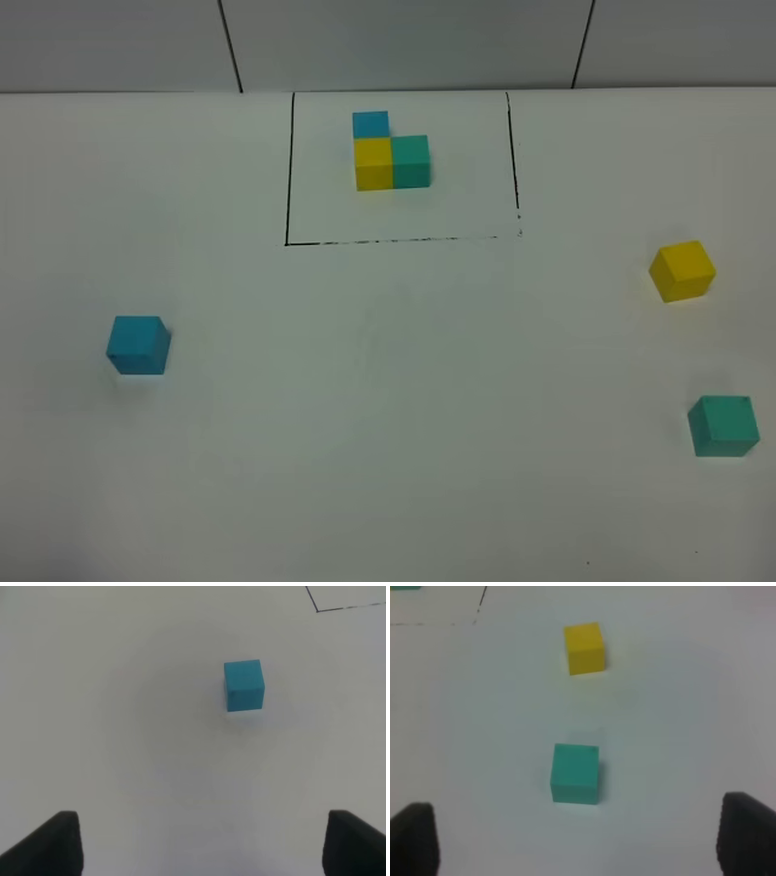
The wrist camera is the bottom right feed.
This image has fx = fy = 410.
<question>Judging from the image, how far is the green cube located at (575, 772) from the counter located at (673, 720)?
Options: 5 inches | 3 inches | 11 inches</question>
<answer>5 inches</answer>
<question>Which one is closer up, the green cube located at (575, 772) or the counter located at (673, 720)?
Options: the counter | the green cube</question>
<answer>the green cube</answer>
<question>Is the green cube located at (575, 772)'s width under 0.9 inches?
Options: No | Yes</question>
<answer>No</answer>
